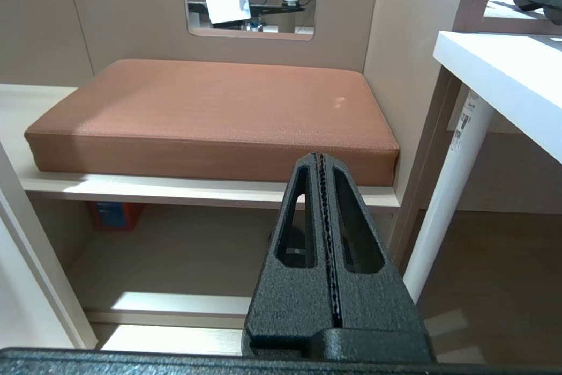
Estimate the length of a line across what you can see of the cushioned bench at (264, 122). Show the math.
Physical size ≈ 64.4 cm
Edges: (45, 112), (389, 129)
Size in the image = sqrt((389 - 45)^2 + (129 - 112)^2) = 344 px
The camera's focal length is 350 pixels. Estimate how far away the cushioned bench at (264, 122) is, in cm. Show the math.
Depth = focal length * physical size / size in the image = 350 * 64.4 / 344 = 65.5 cm
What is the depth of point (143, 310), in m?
0.802
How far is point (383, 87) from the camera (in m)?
0.742
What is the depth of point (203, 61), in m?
0.930
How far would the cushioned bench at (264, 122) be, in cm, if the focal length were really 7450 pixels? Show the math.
Depth = focal length * physical size / size in the image = 7450 * 64.4 / 344 = 1394.7 cm
